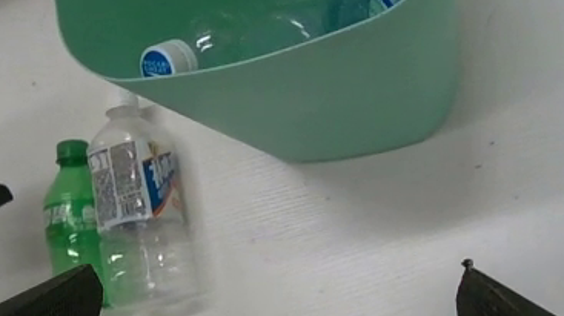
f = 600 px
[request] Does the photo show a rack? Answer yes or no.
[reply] no
